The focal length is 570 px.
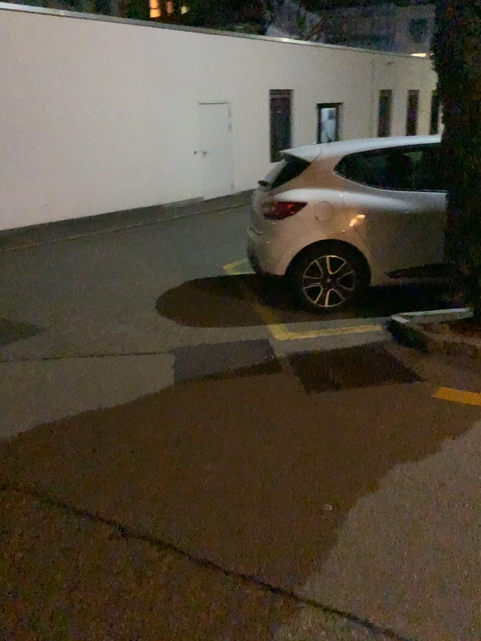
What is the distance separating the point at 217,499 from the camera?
241 centimetres

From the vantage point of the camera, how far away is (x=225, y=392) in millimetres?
3437

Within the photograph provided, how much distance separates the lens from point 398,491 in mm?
2383

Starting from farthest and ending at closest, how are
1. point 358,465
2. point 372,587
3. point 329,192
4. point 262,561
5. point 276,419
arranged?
1. point 329,192
2. point 276,419
3. point 358,465
4. point 262,561
5. point 372,587

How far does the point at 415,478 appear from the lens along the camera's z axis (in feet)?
8.08

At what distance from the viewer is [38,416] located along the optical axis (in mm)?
3284

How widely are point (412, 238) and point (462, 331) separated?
111cm

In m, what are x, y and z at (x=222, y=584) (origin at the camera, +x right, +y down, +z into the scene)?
(-0.06, 0.90, 1.95)

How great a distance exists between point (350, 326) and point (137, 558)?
2.75m

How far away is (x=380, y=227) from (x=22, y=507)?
11.0ft

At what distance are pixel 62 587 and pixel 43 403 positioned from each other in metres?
1.61

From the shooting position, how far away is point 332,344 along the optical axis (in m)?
4.06

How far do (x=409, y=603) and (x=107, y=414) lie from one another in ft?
6.43

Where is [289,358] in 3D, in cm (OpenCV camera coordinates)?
(33, 26, 386)

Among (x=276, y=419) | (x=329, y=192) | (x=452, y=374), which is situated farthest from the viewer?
(x=329, y=192)

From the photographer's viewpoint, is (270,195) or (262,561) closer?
(262,561)

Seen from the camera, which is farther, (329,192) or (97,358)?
(329,192)

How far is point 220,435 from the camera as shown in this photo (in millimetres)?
2933

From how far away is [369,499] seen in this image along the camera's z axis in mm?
2347

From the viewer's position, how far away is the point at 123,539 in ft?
7.26

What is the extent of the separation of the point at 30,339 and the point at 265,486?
2.78m

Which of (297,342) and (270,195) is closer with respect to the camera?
(297,342)

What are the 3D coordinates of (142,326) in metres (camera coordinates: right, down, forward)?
(-0.81, 0.05, 4.70)
